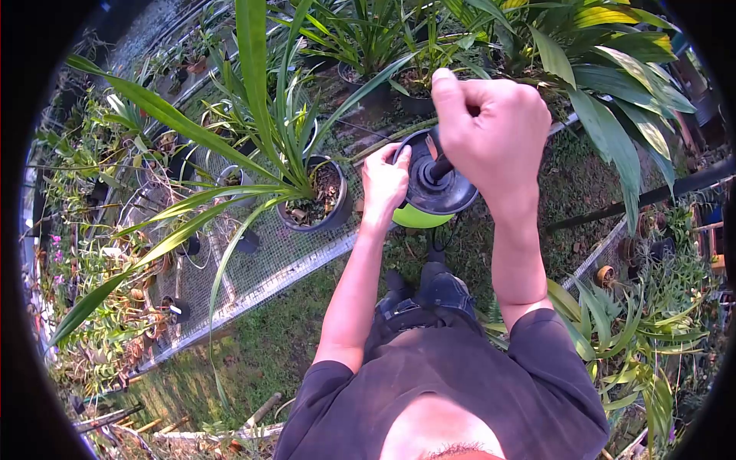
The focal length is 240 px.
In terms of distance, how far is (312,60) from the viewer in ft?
2.608

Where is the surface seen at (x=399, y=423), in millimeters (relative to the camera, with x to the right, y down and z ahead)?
(18, 190, 181)

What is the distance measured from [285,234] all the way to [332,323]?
50.7cm

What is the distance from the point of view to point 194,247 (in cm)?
76.6

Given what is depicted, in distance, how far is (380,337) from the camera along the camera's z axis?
0.496 m

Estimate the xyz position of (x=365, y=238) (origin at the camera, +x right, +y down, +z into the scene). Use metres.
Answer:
(-0.024, 0.005, 0.346)

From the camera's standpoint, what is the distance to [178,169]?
502 mm

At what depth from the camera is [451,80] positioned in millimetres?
131

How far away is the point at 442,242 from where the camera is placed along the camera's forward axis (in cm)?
136.4

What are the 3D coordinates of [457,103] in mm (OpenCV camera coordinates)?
(49, -85, 130)

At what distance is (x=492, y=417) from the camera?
0.525 ft

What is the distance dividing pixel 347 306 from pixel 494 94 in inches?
13.29

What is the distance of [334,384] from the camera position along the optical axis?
26.7 centimetres

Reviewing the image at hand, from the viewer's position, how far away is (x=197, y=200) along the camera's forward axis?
22.0cm

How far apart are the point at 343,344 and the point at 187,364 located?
2.039 m

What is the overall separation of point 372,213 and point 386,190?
0.038 meters

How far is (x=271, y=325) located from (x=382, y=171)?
1502 mm
